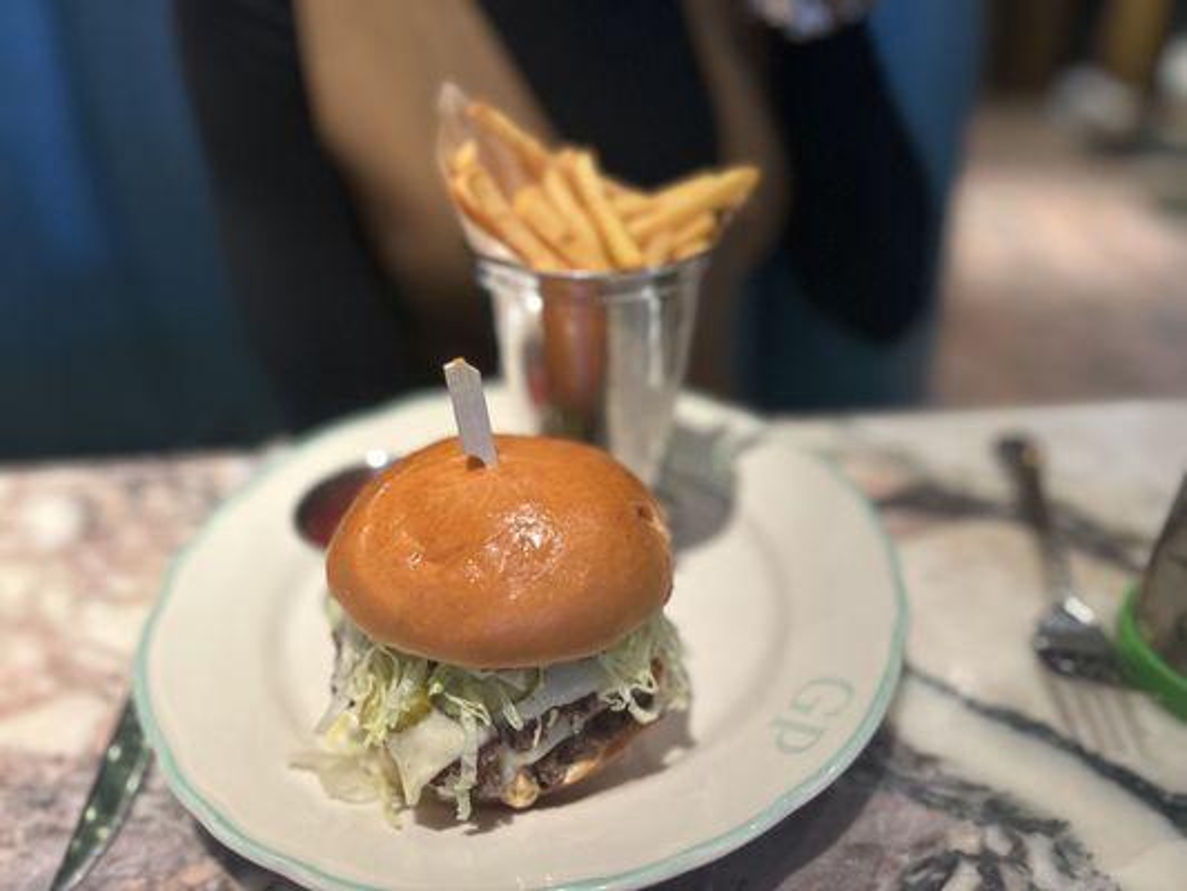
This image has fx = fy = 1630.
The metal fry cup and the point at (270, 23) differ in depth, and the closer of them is the metal fry cup.
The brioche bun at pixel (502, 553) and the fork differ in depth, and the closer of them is the brioche bun.
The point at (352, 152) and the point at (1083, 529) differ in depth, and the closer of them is the point at (1083, 529).
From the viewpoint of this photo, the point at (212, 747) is 55.5 cm away.
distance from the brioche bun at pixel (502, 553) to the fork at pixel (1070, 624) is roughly 23.5 cm
